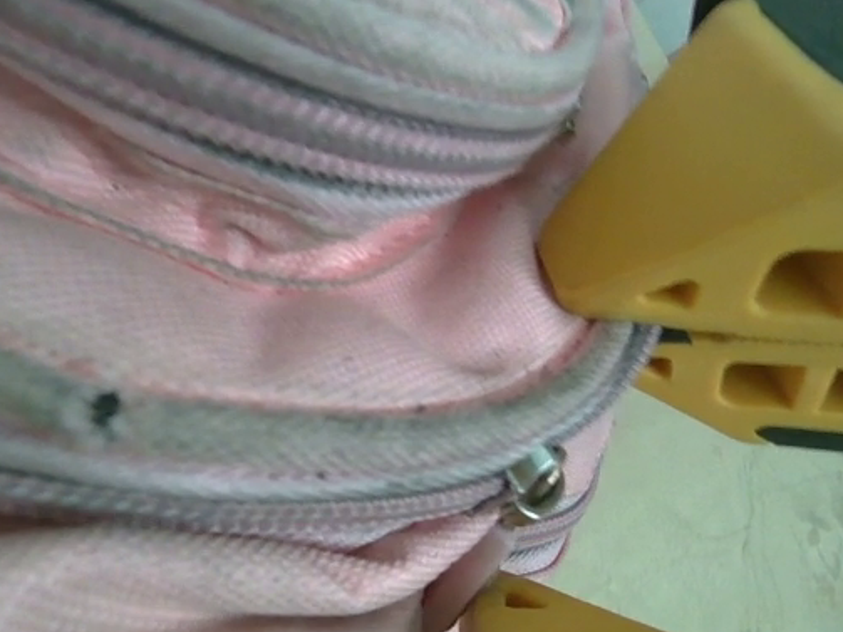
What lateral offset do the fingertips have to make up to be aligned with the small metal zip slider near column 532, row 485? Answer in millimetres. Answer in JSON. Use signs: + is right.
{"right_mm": 13}
